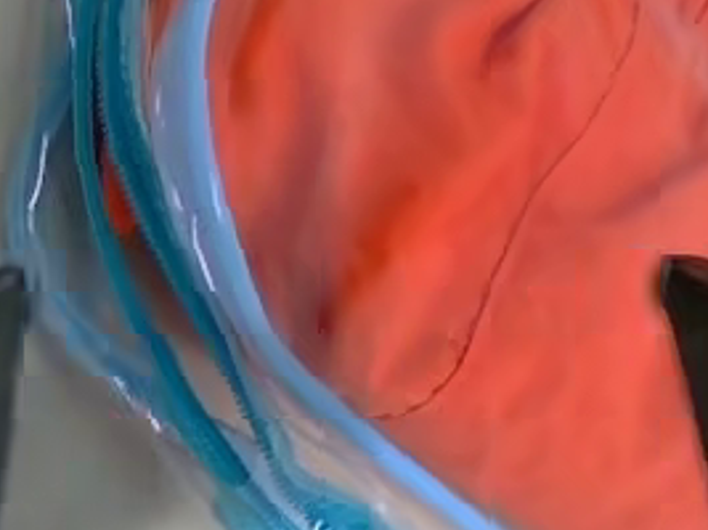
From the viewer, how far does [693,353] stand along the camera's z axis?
100mm

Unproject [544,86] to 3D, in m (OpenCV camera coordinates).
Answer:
(0.032, -0.030, 0.175)

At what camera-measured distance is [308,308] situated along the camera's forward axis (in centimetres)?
13.6

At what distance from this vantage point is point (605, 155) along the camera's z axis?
7.27 inches

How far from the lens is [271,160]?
137 mm

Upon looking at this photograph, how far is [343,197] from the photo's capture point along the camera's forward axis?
0.462ft

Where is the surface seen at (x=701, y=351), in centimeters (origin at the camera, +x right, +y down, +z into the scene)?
(3.2, 0.8, 9.9)

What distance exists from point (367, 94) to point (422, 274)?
0.027m

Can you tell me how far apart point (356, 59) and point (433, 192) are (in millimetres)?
22

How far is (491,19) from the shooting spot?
0.171 m

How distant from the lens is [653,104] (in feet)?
0.665

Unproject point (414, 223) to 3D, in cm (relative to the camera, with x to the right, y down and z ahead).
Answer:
(0.8, -0.6, 14.6)

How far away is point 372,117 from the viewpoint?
0.483ft

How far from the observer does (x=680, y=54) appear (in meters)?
0.215

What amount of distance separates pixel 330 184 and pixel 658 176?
8.2 centimetres
